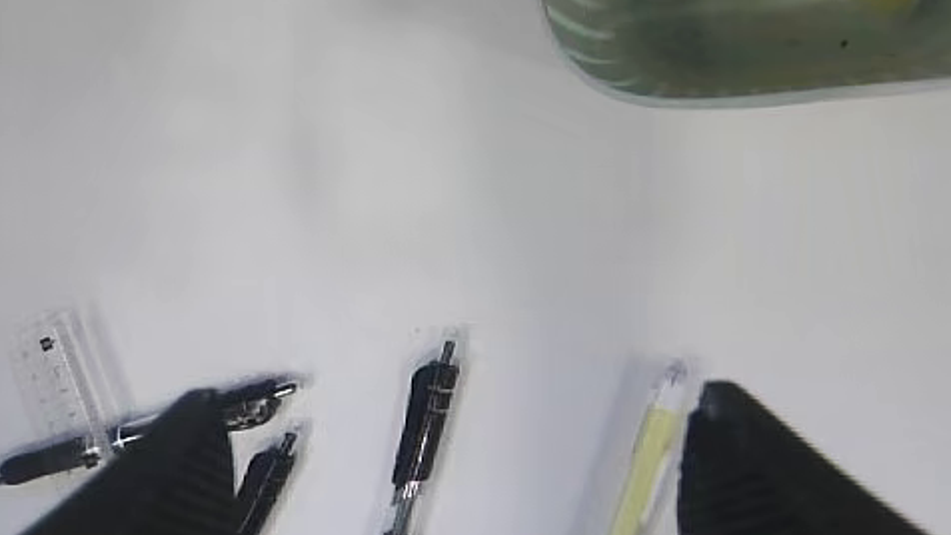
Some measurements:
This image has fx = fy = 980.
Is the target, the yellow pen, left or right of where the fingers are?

right

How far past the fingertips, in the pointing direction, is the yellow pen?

0.172 m

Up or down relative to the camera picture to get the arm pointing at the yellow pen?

down

